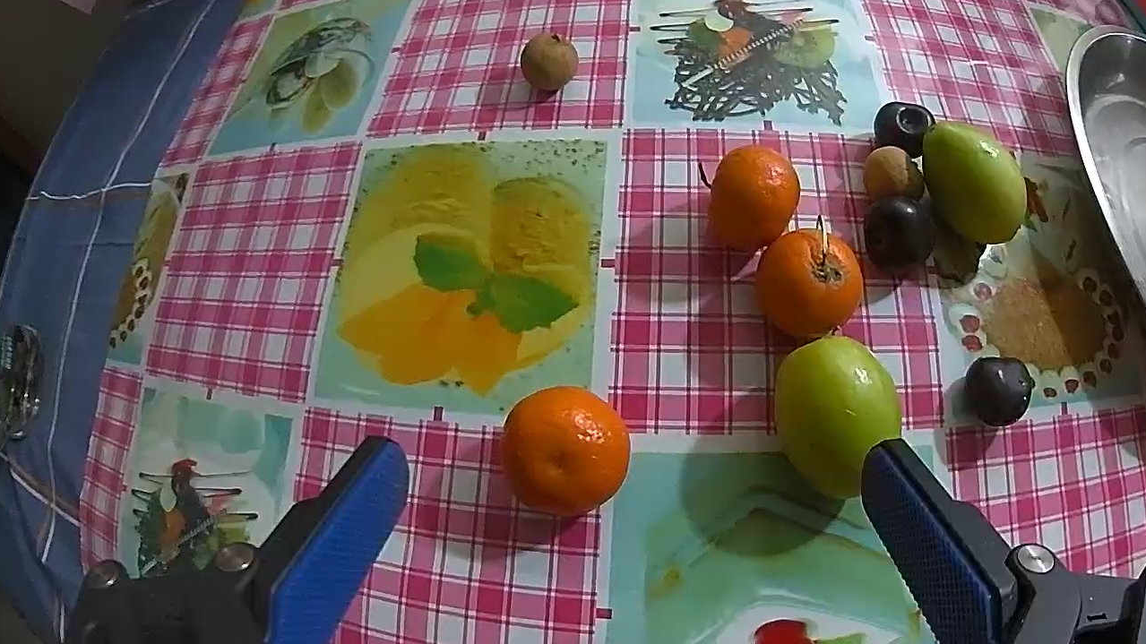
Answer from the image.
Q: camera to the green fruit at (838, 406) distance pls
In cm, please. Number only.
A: 14.5
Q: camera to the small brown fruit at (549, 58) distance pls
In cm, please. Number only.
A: 21.8
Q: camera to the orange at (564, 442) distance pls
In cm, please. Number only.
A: 14.9
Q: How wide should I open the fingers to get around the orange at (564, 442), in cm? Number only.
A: 3.8
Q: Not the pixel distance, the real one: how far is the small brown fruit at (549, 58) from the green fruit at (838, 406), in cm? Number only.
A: 17.5
